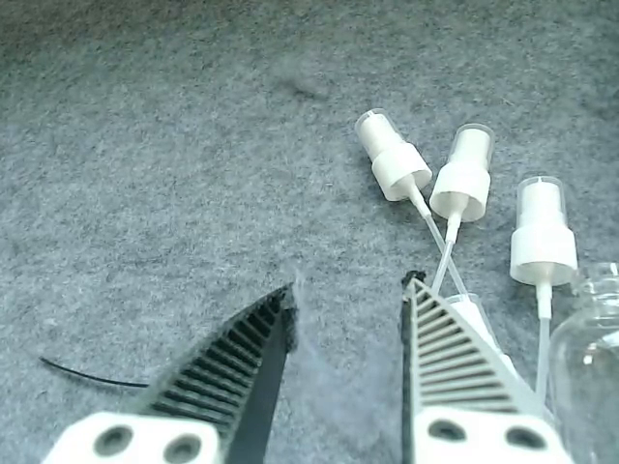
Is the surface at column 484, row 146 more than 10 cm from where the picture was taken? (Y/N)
Y
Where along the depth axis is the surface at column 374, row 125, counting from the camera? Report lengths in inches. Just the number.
8.1
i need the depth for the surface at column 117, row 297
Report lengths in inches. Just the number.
8.5
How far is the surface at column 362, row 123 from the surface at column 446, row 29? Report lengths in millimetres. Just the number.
89
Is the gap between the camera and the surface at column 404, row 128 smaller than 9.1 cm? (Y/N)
N
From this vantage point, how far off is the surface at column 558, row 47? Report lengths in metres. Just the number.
0.227
